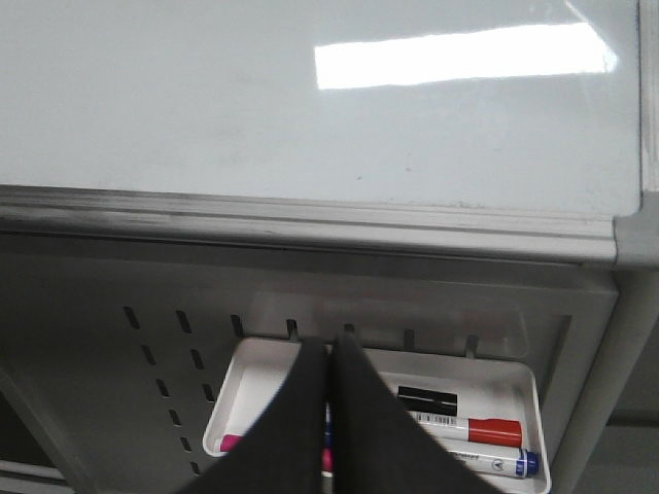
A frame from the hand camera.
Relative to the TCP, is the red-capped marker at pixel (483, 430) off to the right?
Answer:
yes
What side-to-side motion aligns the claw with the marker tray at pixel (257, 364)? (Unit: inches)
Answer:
2.0 inches to the left
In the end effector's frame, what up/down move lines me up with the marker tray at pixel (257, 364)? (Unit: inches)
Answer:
5.5 inches down
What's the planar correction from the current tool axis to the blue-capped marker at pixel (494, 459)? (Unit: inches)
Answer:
3.9 inches to the right, 6.4 inches down
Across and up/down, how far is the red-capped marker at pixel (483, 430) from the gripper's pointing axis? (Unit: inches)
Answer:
3.8 inches to the right, 6.1 inches down
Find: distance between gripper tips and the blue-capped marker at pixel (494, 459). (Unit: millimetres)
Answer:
235 millimetres
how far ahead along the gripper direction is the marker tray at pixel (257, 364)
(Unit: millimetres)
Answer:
205 millimetres
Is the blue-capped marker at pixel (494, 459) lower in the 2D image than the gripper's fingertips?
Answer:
yes
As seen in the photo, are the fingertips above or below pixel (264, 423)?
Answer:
above
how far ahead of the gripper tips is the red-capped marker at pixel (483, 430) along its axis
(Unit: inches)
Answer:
6.1 inches
